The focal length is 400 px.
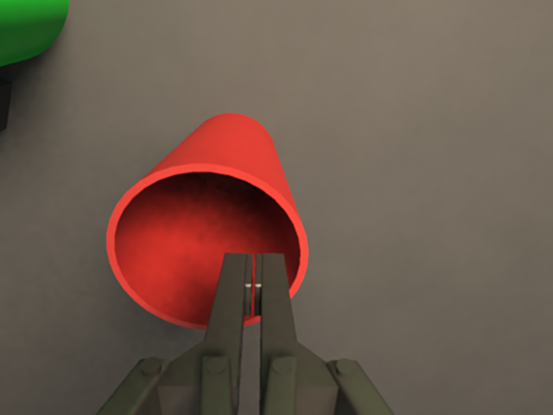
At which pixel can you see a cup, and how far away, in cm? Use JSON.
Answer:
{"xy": [205, 220], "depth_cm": 24.0}

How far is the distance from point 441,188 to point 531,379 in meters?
0.229

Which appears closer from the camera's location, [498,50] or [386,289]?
[498,50]

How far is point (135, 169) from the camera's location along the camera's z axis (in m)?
0.268

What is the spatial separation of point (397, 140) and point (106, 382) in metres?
0.325

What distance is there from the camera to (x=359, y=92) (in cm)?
24.6

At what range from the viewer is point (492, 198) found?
28.1cm

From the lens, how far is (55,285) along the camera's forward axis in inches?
12.33

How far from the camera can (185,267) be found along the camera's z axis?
0.204 metres

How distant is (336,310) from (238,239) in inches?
5.40

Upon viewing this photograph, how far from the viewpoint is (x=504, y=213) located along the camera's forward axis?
287mm

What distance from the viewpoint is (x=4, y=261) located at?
0.990ft

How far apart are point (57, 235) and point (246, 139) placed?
182 mm

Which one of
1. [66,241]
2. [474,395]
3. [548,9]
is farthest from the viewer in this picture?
[474,395]

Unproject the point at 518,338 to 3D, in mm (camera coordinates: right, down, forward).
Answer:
(206, 112, 345)

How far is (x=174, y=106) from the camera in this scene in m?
0.249

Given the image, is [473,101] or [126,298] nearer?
[473,101]

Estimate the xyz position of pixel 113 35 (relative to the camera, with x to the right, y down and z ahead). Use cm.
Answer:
(-9.3, -9.8, 22.9)
